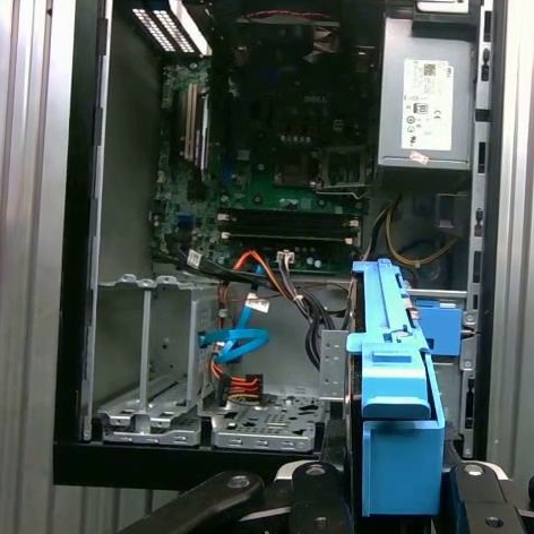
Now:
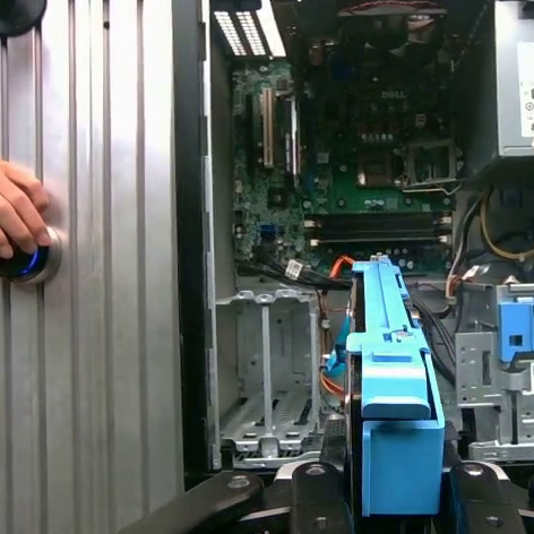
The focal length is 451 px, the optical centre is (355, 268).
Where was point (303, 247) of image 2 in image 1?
[218, 239]
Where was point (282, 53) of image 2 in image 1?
[209, 52]
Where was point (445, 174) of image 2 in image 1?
[356, 179]
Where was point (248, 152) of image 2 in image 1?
[171, 144]
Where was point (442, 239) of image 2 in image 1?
[348, 241]
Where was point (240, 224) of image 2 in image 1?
[159, 213]
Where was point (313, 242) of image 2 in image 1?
[224, 235]
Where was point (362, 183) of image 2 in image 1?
[278, 182]
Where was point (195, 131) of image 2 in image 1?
[89, 122]
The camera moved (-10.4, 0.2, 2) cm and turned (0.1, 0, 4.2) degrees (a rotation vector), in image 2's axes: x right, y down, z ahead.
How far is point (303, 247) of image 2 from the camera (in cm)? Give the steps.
Match in image 1: (218, 239)
Lens distortion: small
With the camera's turn undone = (218, 239) rotated by (-0.1, 0, -4.2) degrees = (216, 250)
Shift in x = 216 - 303 = -87 px
Pixels from centre = 216 - 355 = -139 px
Depth = (focal length * move right - pixels from centre * move ahead) / shift = (451 * (-10.4) - (-139) * 2) / (-87) = (-4690.4 - (-278)) / (-87) = -4412.4 / (-87) = 50.7 cm
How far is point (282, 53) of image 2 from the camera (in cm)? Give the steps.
Match in image 1: (209, 52)
Lens distortion: small
With the camera's turn undone = (209, 52) rotated by (-0.1, 0, -4.2) degrees = (194, 64)
Shift in x = 194 - 282 = -88 px
Pixels from centre = 194 - 355 = -161 px
Depth = (focal length * move right - pixels from centre * move ahead) / shift = (451 * (-10.4) - (-161) * 2) / (-88) = (-4690.4 - (-322)) / (-88) = -4368.4 / (-88) = 49.6 cm
